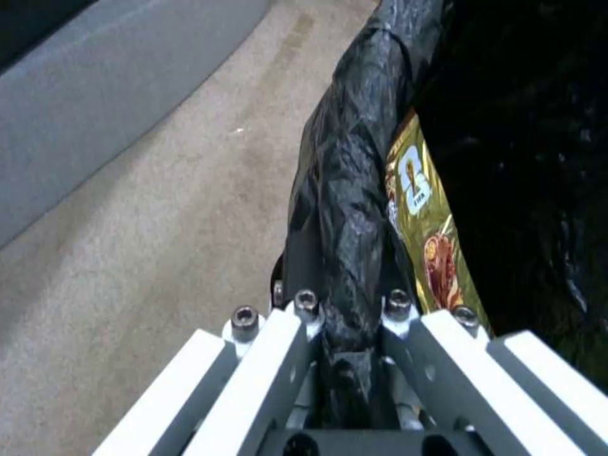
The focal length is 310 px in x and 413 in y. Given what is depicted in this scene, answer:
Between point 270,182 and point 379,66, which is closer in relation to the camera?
point 379,66

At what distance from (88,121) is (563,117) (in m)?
0.56

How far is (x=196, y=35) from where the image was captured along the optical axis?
1.941ft

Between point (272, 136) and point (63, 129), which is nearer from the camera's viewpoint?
point (63, 129)

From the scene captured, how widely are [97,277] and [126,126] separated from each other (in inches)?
8.03

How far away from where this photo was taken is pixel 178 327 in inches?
17.29

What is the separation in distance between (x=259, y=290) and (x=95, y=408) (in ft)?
0.78

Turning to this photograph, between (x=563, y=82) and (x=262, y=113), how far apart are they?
0.56m

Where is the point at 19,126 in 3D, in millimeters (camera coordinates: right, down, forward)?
(-355, -96, 383)

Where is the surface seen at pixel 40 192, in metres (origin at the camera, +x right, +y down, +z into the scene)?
(-0.383, -0.040, 0.445)

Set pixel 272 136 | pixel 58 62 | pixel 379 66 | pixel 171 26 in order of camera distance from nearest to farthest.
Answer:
1. pixel 379 66
2. pixel 58 62
3. pixel 171 26
4. pixel 272 136

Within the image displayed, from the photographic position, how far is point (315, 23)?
87.4 centimetres

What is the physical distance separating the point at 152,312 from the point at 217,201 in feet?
0.58

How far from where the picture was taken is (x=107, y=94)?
0.47 metres

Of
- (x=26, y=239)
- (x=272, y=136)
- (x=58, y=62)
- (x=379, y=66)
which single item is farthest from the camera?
(x=272, y=136)

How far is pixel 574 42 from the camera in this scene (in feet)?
0.56

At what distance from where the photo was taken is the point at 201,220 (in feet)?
1.72

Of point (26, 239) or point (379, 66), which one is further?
point (26, 239)

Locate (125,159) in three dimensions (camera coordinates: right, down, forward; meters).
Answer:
(-0.318, -0.093, 0.550)

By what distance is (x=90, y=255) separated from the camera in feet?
1.52

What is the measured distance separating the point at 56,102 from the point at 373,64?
1.530 ft

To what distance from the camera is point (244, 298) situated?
477 mm

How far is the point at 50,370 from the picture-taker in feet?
1.27
